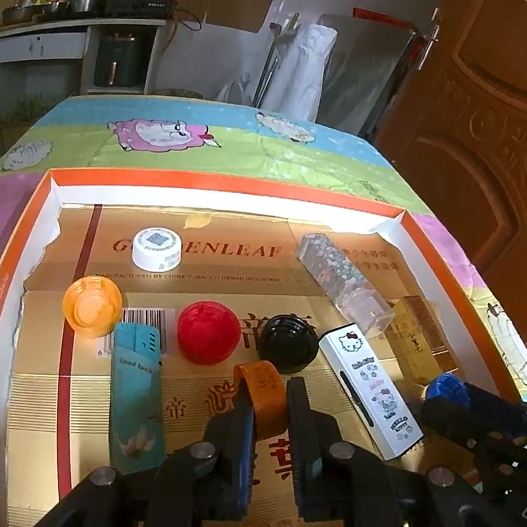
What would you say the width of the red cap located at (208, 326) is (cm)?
3.1 cm

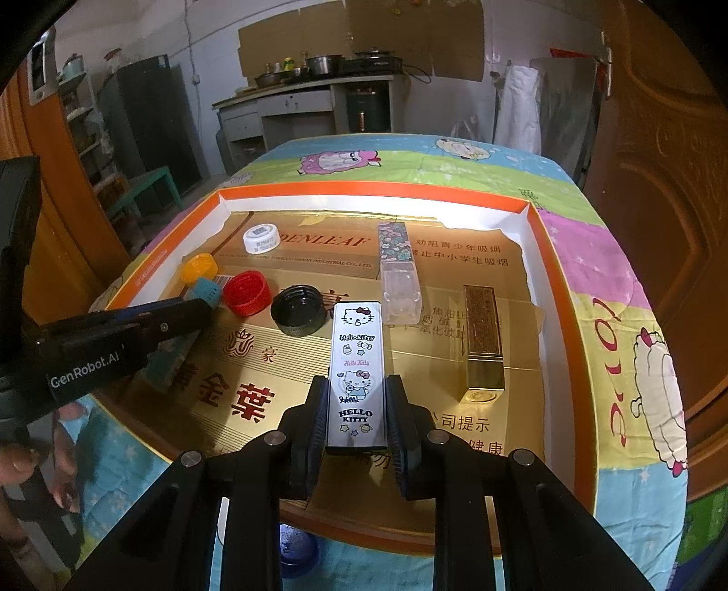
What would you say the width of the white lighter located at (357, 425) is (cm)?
2.4 cm

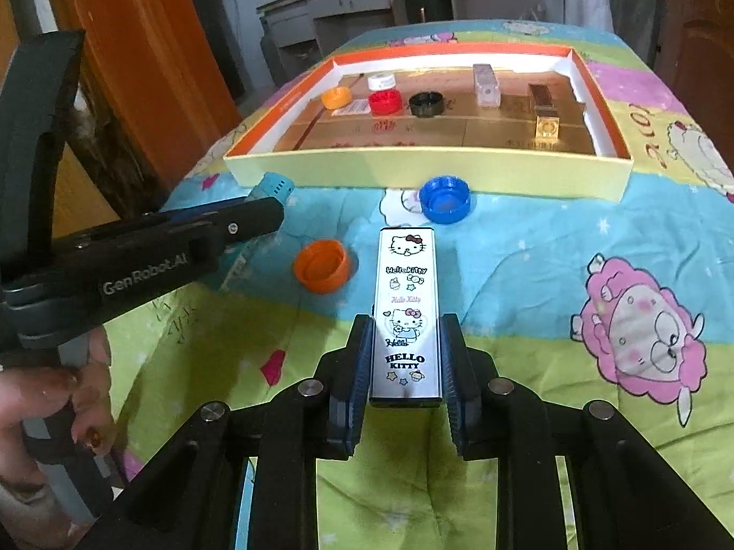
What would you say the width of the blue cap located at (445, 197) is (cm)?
3.0 cm

